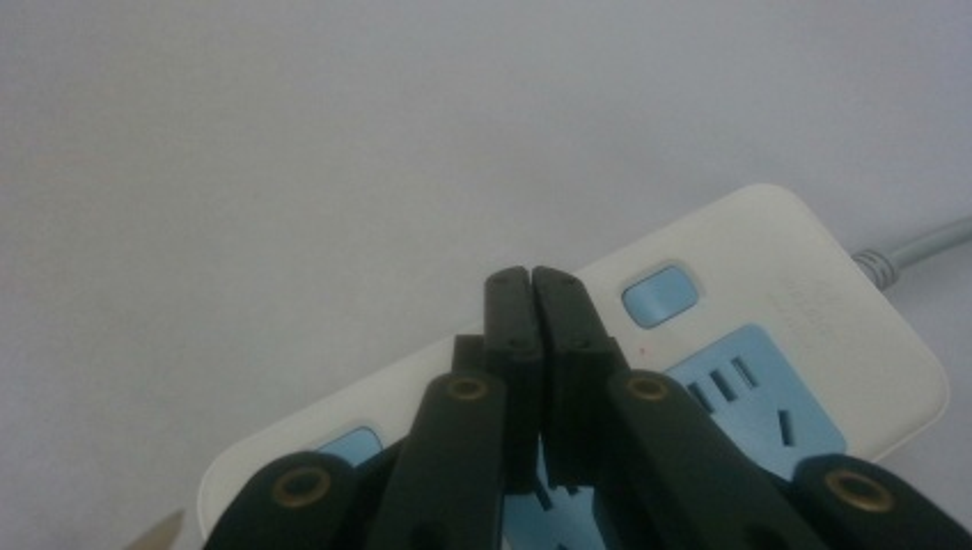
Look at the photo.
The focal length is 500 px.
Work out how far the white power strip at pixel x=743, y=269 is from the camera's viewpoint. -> ~12.5 centimetres
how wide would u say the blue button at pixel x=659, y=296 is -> ~1.1 centimetres
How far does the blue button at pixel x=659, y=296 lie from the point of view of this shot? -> ~12.3 centimetres
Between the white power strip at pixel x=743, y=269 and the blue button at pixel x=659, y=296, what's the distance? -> ~2.4 centimetres
